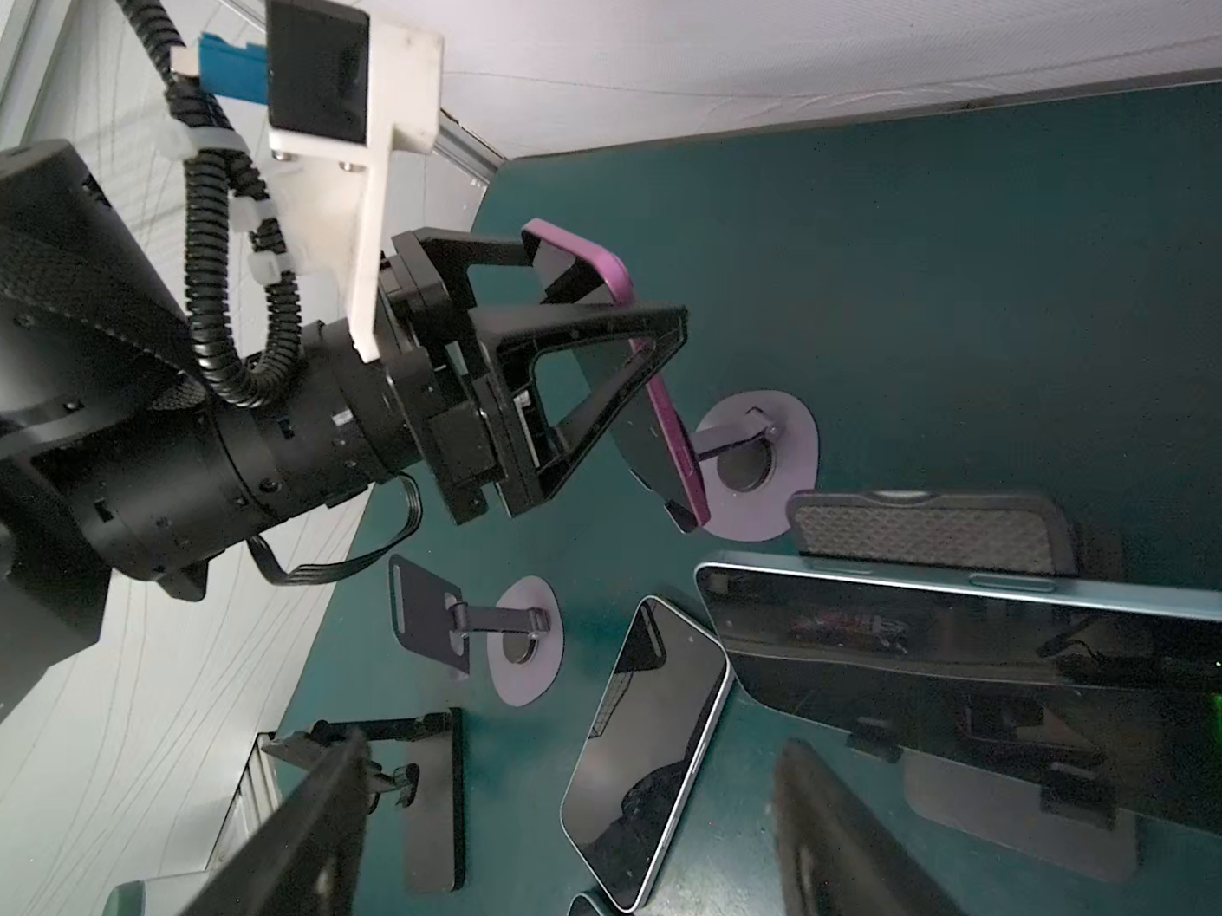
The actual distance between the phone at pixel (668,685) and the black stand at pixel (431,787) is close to 24.1 centimeters.
